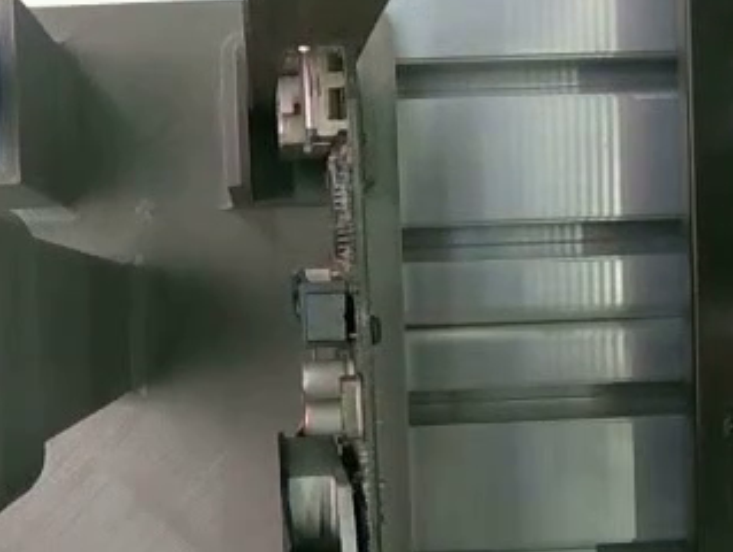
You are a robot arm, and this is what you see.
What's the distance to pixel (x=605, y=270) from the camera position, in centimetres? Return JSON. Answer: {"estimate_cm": 22.8}
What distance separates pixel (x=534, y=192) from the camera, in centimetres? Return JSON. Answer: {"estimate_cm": 22.7}
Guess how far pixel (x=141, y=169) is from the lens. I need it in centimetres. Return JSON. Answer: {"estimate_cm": 21.2}
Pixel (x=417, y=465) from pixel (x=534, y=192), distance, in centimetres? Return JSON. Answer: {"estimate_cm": 7.3}
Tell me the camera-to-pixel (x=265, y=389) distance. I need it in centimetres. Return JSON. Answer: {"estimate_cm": 21.5}
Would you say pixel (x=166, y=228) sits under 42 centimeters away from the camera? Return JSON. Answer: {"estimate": true}
